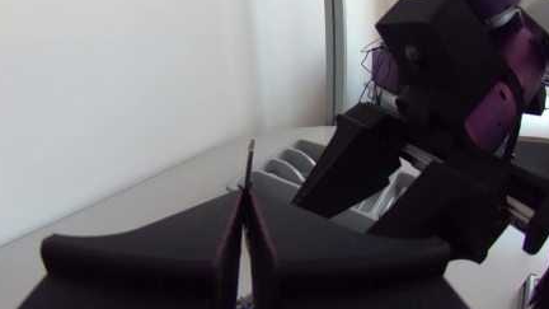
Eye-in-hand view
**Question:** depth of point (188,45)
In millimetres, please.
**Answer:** Maybe 728 mm.

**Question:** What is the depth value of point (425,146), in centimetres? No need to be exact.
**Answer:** I'd say 13 cm.

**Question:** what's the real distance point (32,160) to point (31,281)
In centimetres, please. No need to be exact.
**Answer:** Somewhere around 27 cm.

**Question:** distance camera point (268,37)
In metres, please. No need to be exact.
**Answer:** It's roughly 0.97 m from the lens.

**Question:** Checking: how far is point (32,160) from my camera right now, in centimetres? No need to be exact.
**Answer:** 48 cm or so.

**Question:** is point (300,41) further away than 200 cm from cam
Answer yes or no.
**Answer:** no

